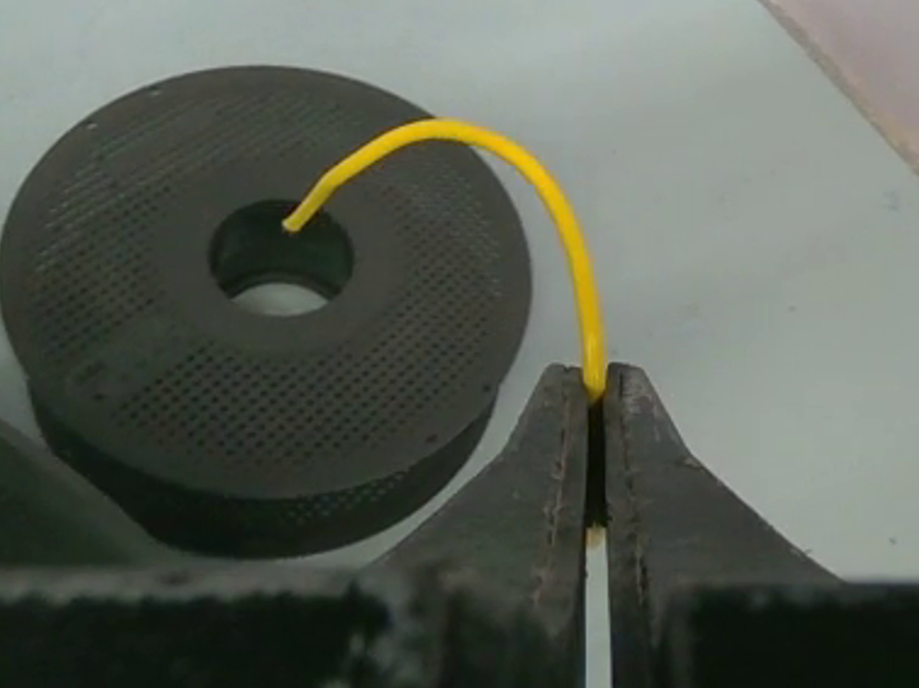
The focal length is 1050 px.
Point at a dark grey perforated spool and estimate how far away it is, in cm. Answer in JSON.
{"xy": [273, 431], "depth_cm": 36.5}
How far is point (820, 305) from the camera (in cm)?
55.4
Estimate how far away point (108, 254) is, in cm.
38.4
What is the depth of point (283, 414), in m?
0.368
